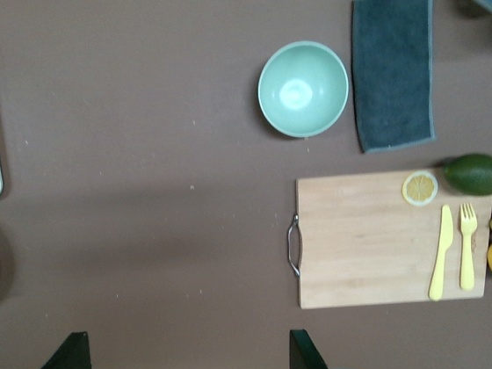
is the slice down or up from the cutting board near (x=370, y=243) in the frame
up
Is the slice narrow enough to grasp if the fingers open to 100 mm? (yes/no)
yes
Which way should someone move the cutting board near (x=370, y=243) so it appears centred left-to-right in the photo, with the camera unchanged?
left
